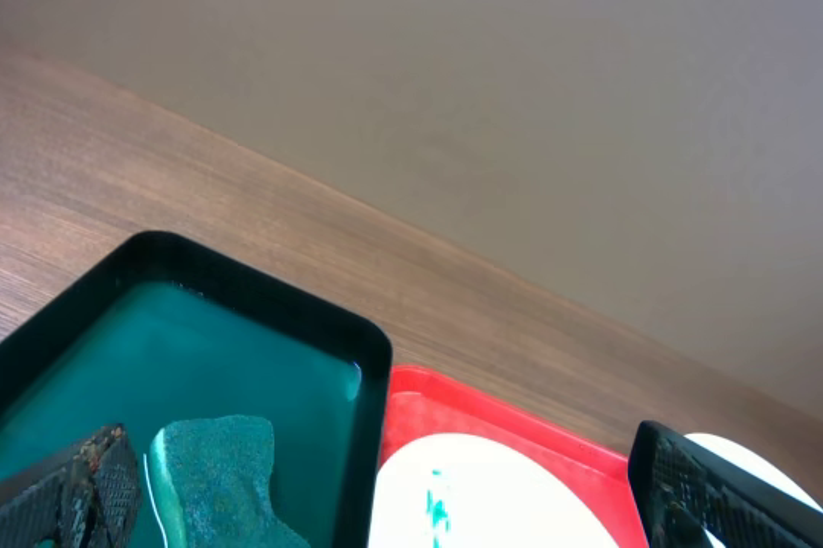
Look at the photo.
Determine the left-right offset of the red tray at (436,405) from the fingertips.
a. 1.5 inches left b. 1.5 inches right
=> b
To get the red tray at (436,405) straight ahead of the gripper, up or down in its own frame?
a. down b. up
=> a
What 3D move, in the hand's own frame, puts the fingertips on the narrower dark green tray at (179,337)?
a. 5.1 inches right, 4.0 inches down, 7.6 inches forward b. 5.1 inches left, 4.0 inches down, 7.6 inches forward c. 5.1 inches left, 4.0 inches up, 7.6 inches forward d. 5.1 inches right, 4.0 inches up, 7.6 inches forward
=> b
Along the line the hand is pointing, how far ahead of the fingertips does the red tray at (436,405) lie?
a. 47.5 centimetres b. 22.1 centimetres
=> b
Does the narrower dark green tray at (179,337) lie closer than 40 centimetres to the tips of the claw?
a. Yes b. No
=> a
